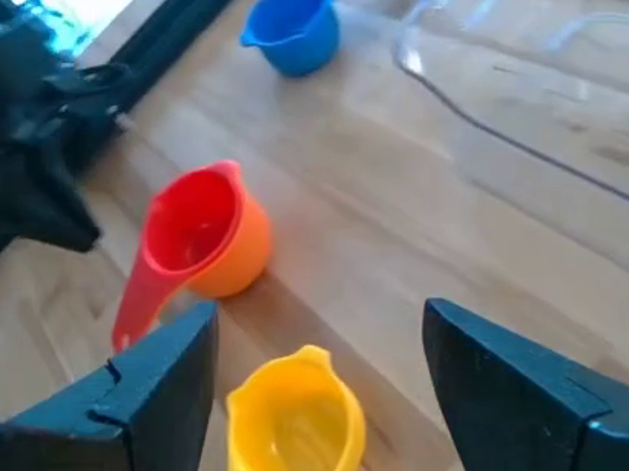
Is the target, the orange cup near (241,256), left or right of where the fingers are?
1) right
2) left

2)

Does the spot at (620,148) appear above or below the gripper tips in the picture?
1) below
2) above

2)

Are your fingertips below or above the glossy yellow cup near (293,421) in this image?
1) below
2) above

2)

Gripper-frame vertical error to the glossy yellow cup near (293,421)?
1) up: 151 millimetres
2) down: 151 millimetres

2)

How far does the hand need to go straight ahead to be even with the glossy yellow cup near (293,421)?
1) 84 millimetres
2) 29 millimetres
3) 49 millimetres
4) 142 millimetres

4)

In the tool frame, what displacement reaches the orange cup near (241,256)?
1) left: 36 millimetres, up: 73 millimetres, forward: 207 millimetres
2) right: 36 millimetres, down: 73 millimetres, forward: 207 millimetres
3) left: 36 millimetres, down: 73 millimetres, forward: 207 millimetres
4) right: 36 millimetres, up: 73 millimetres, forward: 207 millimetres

3)

